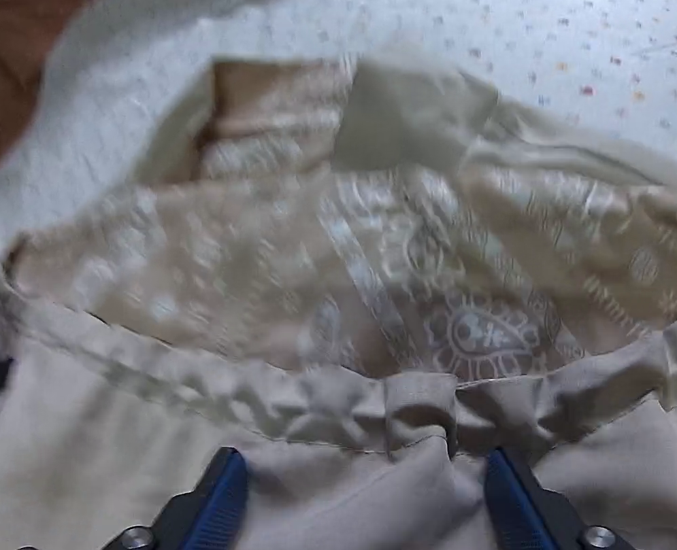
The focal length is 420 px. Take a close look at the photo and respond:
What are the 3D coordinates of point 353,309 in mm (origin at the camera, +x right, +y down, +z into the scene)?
(5, 11, 133)

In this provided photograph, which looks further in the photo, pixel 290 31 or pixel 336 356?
pixel 290 31

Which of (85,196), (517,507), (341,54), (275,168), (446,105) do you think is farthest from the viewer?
(85,196)

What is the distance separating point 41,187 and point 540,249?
437mm

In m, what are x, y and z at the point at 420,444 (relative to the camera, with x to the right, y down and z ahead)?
(0.021, 0.044, 0.101)

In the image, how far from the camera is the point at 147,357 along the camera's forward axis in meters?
0.145

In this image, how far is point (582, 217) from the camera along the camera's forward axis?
11.4 cm

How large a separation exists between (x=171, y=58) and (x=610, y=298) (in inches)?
16.46

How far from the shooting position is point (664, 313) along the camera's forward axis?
0.102 metres

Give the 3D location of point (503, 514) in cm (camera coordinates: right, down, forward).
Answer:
(4.0, 5.6, 8.2)

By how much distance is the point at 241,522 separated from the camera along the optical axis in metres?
0.097

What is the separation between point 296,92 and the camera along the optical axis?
0.226 m

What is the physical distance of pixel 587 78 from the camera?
0.554 feet

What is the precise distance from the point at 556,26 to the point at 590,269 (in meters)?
0.183

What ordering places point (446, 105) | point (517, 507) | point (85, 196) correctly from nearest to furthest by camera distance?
1. point (517, 507)
2. point (446, 105)
3. point (85, 196)

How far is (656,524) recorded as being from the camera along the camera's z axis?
6.7cm

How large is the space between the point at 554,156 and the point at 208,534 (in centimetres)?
17.5

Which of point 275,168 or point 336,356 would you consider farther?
point 275,168

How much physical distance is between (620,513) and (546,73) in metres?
0.197

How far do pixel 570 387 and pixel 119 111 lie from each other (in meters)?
0.413

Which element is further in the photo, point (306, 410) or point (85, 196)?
point (85, 196)

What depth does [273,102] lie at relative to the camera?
22.9cm

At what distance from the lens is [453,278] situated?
12.6 centimetres
